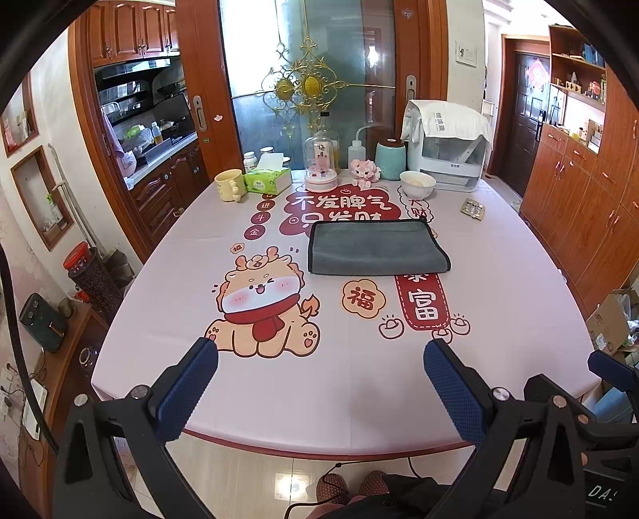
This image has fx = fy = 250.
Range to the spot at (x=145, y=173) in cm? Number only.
123.5
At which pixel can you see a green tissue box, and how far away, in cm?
(x=266, y=181), 72.7 centimetres
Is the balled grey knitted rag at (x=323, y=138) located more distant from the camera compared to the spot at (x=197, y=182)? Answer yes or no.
No balled grey knitted rag visible
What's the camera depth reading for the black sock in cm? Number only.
No black sock visible
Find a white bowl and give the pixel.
(x=417, y=185)
